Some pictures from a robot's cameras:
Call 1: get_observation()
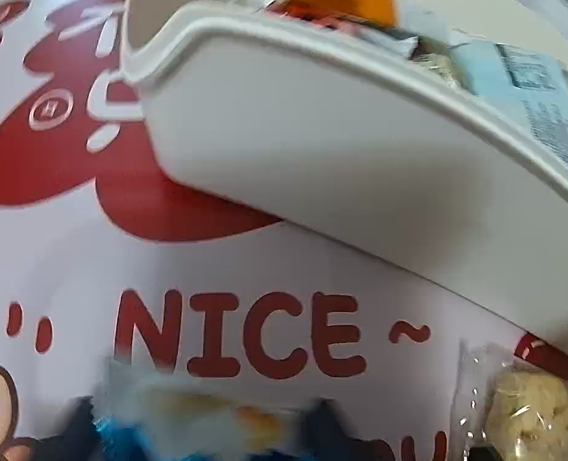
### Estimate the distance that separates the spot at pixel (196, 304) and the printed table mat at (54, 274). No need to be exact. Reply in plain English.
It's about 2 inches.

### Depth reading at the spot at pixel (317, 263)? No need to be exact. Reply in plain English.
The depth is 6 inches.

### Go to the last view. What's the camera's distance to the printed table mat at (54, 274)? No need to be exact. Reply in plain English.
5 inches, roughly.

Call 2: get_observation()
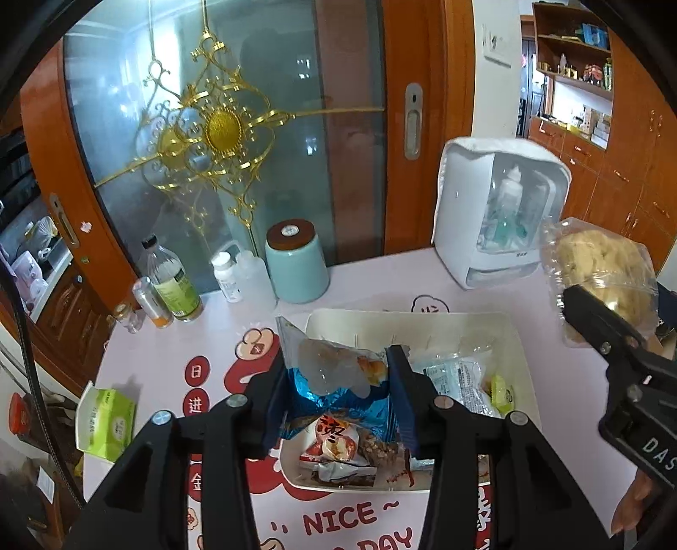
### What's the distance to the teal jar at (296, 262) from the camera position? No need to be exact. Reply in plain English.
Roughly 17 inches.

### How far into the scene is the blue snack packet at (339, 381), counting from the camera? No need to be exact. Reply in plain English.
Its depth is about 4 inches.

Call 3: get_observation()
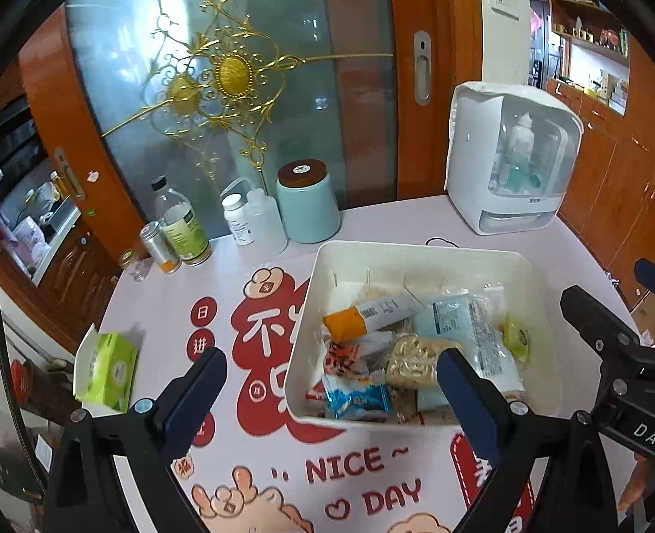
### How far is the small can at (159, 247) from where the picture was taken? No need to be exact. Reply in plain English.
18 inches from the camera.

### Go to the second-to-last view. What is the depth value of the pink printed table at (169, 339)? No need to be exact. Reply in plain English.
Estimated at 18 inches.

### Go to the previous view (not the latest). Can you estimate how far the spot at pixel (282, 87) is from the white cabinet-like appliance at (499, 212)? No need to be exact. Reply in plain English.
approx 17 inches

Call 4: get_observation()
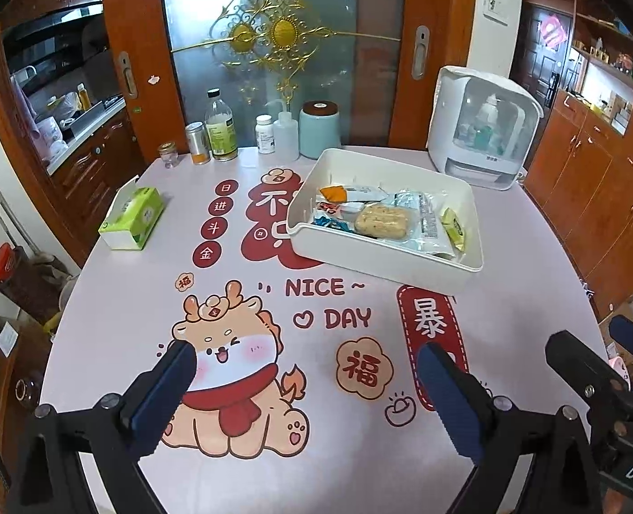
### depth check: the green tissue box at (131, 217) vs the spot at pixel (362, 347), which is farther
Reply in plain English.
My answer is the green tissue box at (131, 217).

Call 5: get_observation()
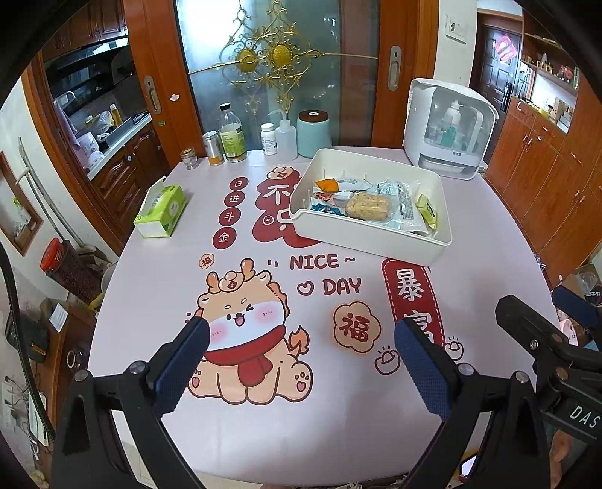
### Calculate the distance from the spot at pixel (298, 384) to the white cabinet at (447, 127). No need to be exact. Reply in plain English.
~29 inches

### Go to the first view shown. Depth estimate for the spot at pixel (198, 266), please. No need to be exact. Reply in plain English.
Roughly 5 inches from the viewpoint.

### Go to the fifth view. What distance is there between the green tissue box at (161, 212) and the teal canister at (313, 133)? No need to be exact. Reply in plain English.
My estimate is 18 inches.

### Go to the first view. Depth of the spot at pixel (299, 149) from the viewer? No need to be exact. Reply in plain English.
The depth is 5 inches.

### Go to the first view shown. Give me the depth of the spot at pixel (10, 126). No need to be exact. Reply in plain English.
Roughly 6 inches.

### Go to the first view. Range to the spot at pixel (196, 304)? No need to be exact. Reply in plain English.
Its depth is about 5 inches.

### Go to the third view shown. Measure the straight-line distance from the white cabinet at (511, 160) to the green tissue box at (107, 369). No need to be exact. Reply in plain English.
Just about 30 inches.

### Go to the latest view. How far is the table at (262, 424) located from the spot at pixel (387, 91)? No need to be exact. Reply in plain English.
The distance is about 35 inches.

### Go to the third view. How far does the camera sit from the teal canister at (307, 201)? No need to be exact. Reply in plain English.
Roughly 18 inches from the viewpoint.

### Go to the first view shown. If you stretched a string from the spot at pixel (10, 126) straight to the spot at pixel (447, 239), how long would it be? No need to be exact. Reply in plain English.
8 inches or so.

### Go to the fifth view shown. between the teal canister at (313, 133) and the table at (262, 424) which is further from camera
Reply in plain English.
The teal canister is further away.

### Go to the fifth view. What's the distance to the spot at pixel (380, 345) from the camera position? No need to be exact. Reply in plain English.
Around 13 inches.

